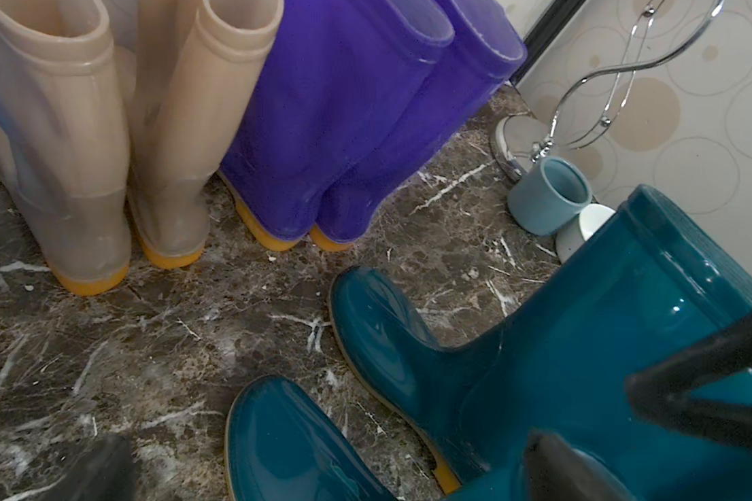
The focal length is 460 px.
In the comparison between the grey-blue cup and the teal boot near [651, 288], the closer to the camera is the teal boot.
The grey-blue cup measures 10.4 cm across.
